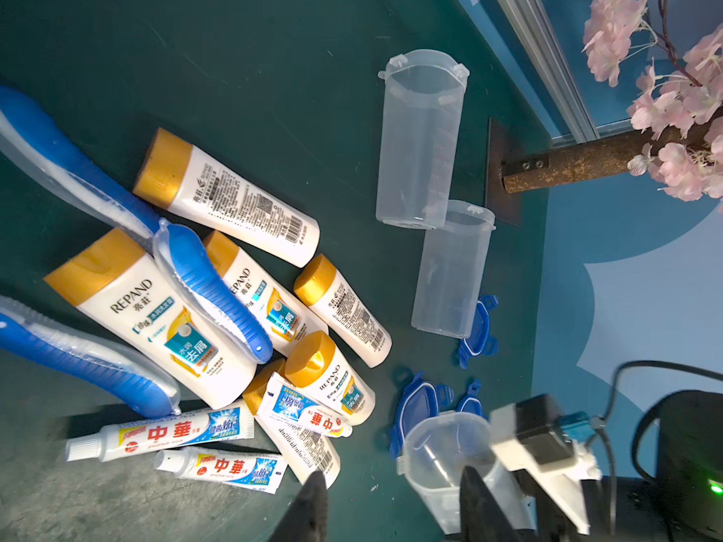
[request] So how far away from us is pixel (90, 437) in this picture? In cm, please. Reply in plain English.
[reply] The camera sees pixel (90, 437) at a depth of 19.9 centimetres.
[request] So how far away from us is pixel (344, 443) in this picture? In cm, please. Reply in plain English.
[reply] The camera sees pixel (344, 443) at a depth of 33.4 centimetres.
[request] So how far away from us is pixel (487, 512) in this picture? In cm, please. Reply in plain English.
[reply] The camera sees pixel (487, 512) at a depth of 6.7 centimetres.
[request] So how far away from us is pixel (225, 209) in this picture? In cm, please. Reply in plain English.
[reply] The camera sees pixel (225, 209) at a depth of 22.8 centimetres.
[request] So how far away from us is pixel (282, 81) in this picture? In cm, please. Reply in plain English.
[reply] The camera sees pixel (282, 81) at a depth of 27.6 centimetres.
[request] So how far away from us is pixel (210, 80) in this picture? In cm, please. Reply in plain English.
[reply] The camera sees pixel (210, 80) at a depth of 24.2 centimetres.
